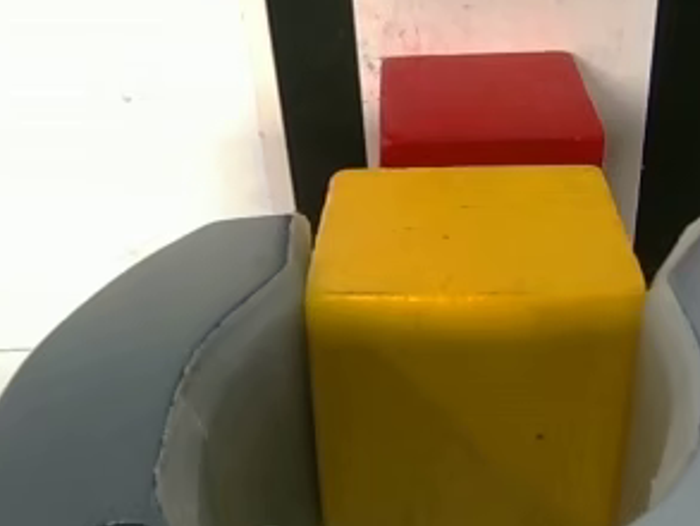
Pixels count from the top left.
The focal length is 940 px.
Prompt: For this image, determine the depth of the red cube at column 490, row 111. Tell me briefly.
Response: Maybe 17.8 cm.

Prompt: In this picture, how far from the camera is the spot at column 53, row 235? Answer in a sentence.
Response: The camera is 22.9 cm from the spot at column 53, row 235.

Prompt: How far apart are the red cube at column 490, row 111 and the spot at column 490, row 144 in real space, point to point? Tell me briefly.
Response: Estimated: 1.3 cm.

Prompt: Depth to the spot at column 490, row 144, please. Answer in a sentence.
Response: The depth is 16.8 cm.

